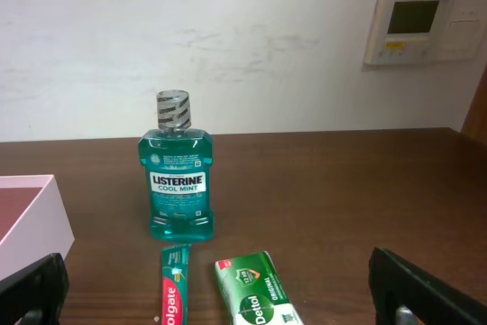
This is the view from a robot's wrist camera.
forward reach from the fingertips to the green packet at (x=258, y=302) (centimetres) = 10.5
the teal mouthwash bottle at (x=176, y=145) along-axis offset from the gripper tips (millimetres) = 205
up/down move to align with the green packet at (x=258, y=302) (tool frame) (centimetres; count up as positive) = -14.3
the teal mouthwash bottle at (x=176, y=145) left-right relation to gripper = left
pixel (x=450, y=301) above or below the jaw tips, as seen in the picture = below
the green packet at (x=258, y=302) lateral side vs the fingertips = right
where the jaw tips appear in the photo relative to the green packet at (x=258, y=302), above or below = above
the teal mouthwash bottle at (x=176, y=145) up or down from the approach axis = down
